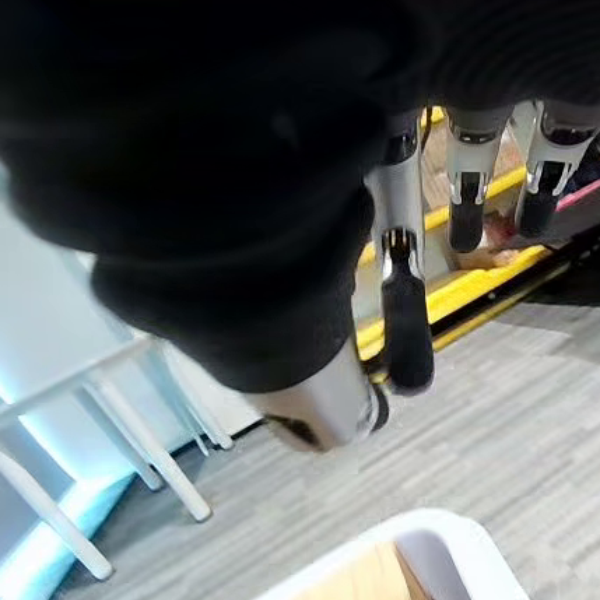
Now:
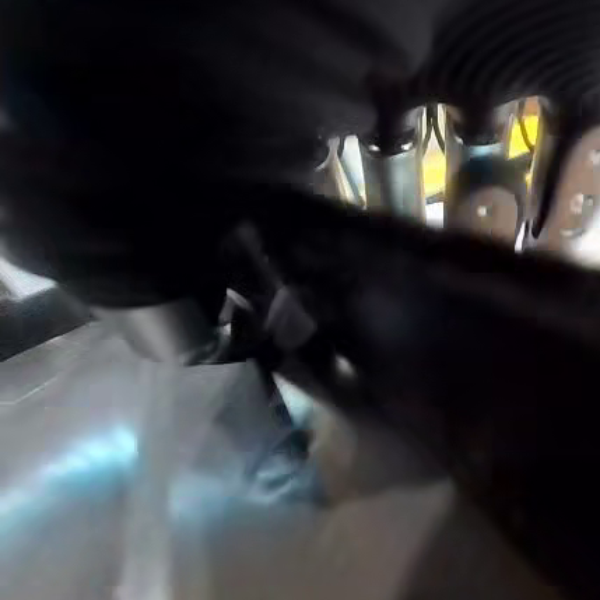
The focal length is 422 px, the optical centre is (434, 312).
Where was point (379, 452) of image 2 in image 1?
out of view
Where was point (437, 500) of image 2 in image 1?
out of view
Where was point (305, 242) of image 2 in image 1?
out of view
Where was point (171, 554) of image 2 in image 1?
out of view
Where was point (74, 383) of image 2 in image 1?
out of view
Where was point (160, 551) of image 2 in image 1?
out of view
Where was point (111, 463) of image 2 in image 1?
out of view
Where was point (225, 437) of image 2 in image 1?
out of view
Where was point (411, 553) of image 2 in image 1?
out of view
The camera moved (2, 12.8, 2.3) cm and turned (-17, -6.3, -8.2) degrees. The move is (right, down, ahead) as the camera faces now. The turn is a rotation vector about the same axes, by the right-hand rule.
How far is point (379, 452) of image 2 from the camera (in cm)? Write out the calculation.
Same point in image 1: out of view, so can't triangulate
Estimated depth ≈ 9.8 cm
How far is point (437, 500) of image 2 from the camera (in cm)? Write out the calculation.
Same point in image 1: out of view, so can't triangulate
Estimated depth ≈ 8.8 cm
